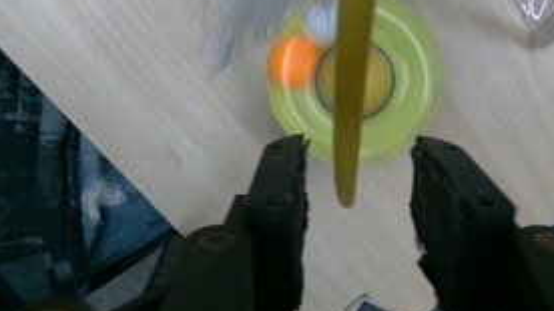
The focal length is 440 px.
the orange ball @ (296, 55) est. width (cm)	2.2
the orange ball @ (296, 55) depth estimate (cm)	20.5
